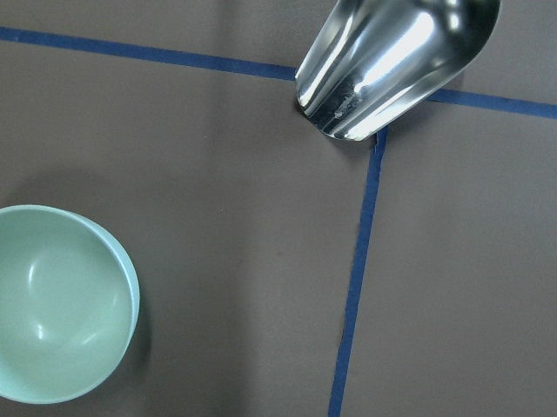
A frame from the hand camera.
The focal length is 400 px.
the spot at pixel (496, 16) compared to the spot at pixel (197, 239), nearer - The spot at pixel (496, 16).
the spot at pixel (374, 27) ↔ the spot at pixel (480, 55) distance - 89 mm.
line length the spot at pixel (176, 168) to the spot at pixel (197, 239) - 58 mm.
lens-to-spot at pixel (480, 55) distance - 303 mm.
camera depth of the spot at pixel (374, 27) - 279 mm.
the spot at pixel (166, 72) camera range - 309 mm.
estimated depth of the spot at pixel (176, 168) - 316 mm.
